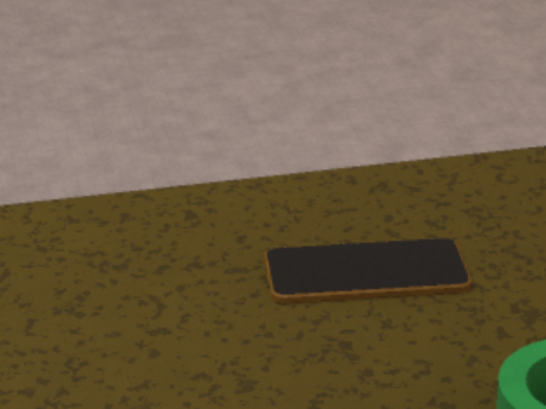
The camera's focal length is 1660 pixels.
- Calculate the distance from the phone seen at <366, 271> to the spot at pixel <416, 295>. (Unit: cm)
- Looks like 5 cm.
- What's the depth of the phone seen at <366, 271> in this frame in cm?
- 132 cm.
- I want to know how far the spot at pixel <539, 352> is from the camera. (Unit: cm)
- The camera is 114 cm from the spot at pixel <539, 352>.
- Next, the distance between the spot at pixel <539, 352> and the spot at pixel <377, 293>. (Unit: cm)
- Best guess: 18 cm.
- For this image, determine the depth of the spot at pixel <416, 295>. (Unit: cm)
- Close to 130 cm.
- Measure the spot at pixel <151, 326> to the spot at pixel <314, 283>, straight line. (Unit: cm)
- 13 cm or so.
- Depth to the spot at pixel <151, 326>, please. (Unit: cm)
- Its depth is about 126 cm.
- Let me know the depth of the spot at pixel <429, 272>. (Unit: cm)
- The spot at pixel <429, 272> sits about 131 cm away.
